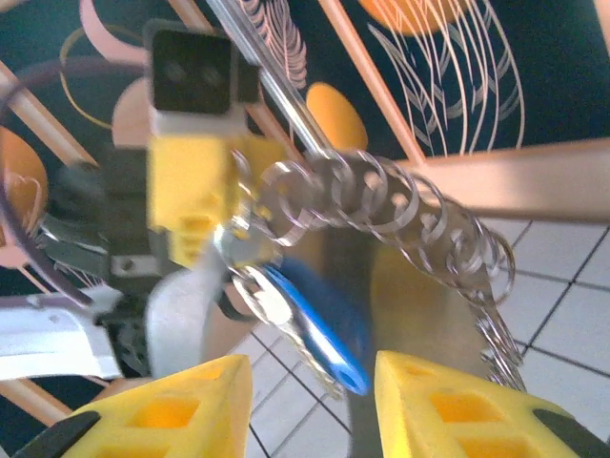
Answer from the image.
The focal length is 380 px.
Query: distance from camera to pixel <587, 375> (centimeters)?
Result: 36.0cm, roughly.
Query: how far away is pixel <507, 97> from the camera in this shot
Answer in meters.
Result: Maybe 0.486m.
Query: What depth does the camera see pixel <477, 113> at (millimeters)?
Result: Somewhere near 534mm.
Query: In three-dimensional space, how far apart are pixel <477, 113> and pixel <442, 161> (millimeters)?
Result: That's roughly 131mm.
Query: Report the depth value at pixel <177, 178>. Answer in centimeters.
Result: Depth: 12.5cm.
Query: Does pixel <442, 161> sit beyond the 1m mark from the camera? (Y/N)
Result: N
